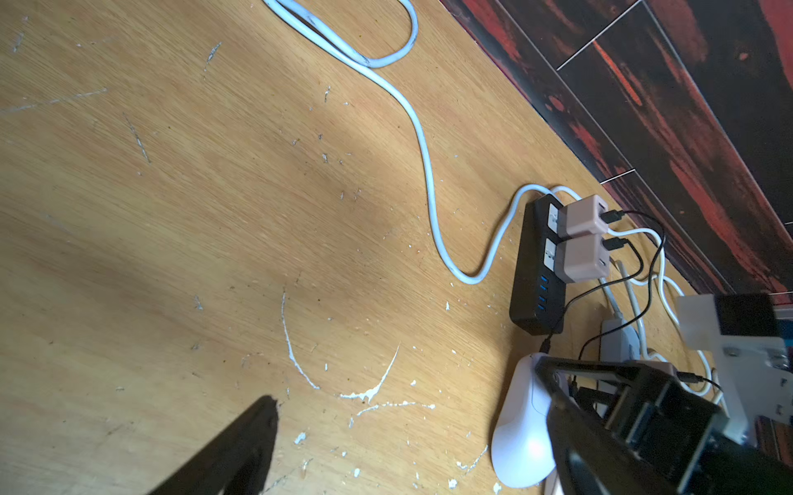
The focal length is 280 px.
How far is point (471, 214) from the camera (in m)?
0.311
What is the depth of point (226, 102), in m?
0.205
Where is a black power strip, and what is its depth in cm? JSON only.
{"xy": [538, 287], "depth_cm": 28.9}
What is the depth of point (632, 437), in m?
0.160
